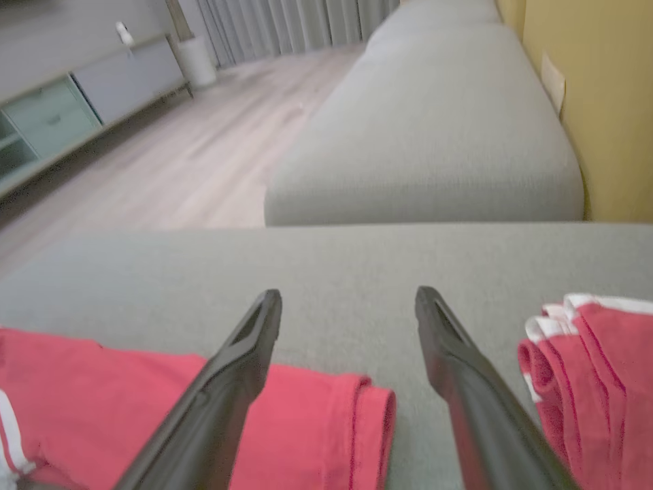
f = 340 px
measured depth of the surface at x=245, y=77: 127 inches
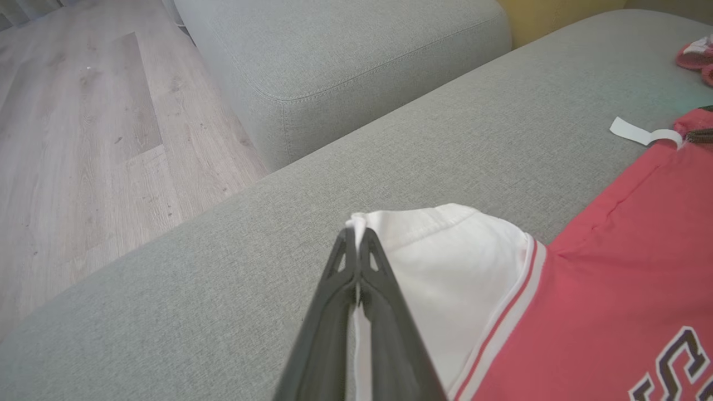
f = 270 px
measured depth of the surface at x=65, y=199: 33 inches
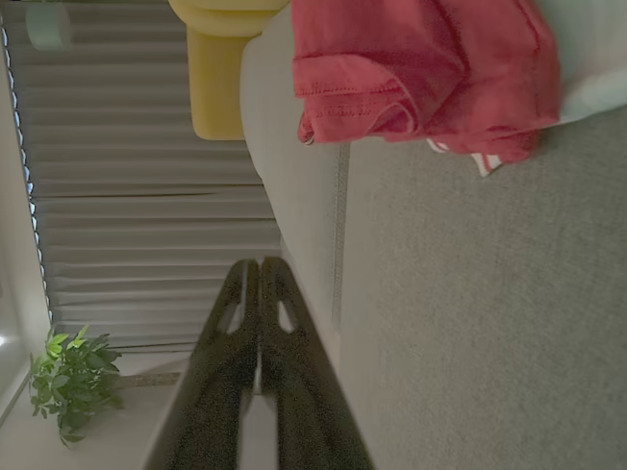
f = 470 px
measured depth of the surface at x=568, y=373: 7 inches
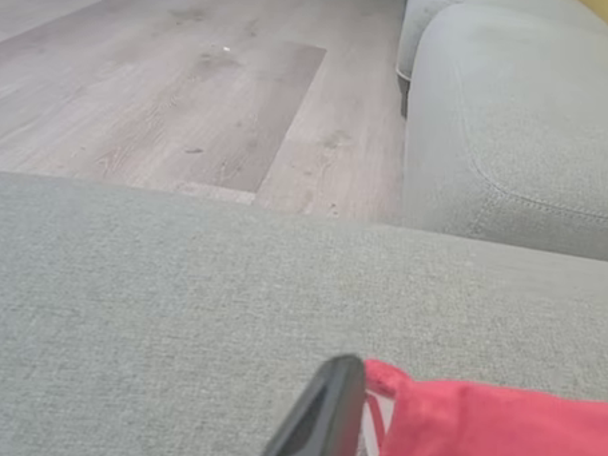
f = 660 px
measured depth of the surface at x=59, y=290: 13 inches
